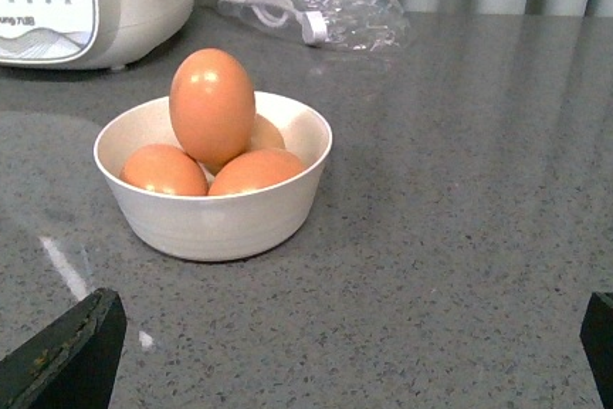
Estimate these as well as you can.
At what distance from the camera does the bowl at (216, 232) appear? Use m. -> ~0.253 m
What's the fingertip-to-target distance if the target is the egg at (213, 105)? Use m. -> ~0.180 m
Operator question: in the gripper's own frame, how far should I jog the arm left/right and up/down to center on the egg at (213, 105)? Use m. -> 0.048 m left, 0.032 m down
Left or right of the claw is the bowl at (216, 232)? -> Left
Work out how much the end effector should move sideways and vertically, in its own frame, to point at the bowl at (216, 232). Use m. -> 0.045 m left, 0.077 m down
